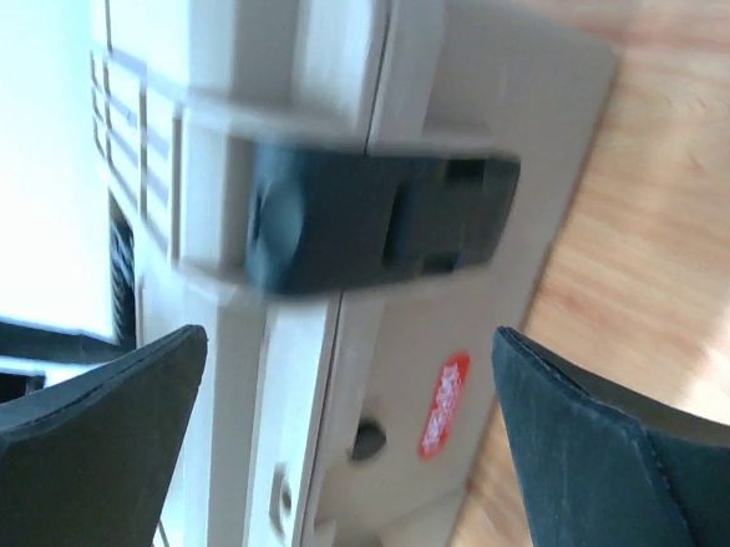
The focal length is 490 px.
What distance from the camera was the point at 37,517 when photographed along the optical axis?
76mm

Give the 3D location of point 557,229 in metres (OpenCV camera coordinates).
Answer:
(0.112, -0.025, 0.281)

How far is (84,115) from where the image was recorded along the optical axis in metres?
0.694

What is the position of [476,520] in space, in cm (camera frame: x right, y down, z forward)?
(8.5, 18.7, 36.4)

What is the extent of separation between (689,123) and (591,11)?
0.083m

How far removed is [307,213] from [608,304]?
0.667 ft

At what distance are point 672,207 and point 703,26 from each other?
81 millimetres

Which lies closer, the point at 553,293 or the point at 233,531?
the point at 233,531

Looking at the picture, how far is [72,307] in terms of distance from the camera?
79.5 centimetres

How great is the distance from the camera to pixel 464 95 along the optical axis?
0.590ft

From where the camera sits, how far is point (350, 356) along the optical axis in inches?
7.08

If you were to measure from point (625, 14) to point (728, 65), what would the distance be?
0.058 meters

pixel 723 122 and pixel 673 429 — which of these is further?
pixel 723 122

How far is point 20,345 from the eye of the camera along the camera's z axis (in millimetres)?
244

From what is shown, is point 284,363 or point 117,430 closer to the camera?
point 117,430

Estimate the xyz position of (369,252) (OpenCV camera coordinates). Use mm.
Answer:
(1, -7, 152)

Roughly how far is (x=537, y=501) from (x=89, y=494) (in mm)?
95

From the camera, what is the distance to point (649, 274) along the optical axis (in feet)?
0.802

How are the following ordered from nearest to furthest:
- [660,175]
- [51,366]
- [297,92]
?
[297,92] < [660,175] < [51,366]

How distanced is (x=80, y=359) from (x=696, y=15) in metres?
0.346

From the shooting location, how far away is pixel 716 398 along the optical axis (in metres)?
0.225

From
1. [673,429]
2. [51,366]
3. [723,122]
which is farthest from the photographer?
[51,366]

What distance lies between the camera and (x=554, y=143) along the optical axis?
0.237m
